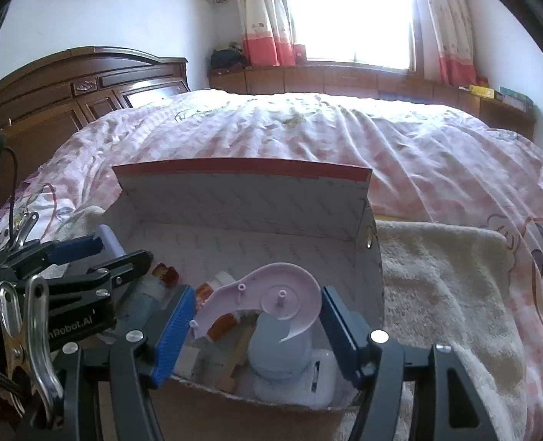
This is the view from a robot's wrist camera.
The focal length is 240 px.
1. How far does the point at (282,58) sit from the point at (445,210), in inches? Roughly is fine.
99
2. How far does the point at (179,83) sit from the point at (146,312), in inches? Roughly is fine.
76
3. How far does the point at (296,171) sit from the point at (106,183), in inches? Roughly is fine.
17
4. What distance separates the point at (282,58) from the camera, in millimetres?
2065
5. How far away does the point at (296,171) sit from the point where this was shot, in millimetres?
186
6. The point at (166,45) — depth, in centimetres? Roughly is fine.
136
